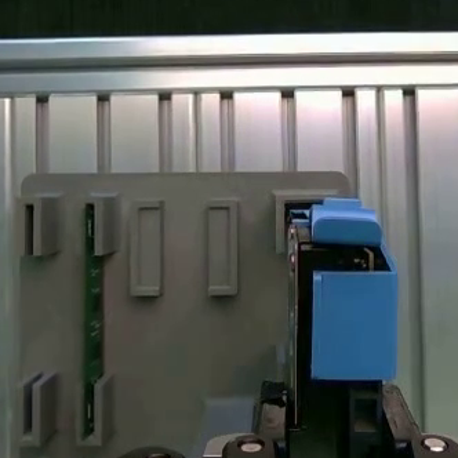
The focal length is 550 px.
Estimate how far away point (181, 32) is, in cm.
117.1
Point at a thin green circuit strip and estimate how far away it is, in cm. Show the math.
Position in the image: (94, 297)
Edge pixels: (93, 206), (93, 432)
Span in pixels = 432 − 206 = 226 px
Physical span ≈ 13.3 cm
Distance = focal length × physical span ÷ span in pixels = 550 × 13.3 ÷ 226 = 32.4 cm
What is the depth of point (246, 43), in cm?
35.5
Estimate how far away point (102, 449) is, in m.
0.33
